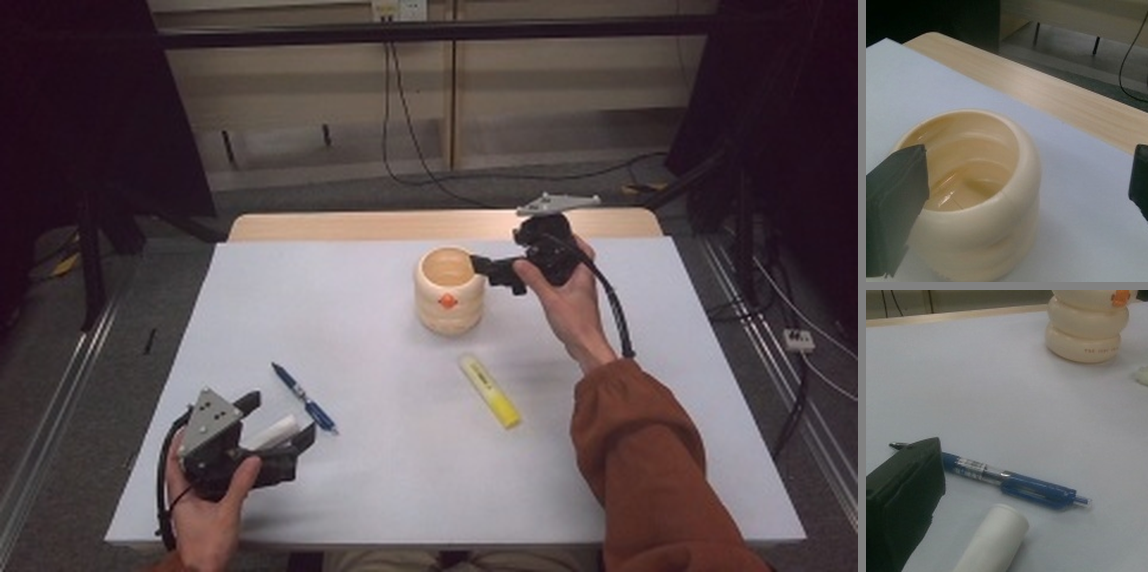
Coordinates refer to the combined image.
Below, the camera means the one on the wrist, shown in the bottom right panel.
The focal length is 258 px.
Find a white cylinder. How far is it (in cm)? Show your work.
Position in the image: (992, 541)
Edges: (974, 536), (1013, 559)
Apparent span = sqrt((1013 - 974)**2 + (559 - 536)**2) = 45 px
Actual span ~ 2.3 cm
Distance from the camera = focal length * actual span / apparent span = 258 * 2.3 / 45 = 13.2 cm
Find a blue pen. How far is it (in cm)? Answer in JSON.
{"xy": [1012, 482], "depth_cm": 17.4}
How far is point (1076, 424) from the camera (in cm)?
23.9
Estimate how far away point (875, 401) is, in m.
0.239
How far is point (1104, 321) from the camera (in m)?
0.291
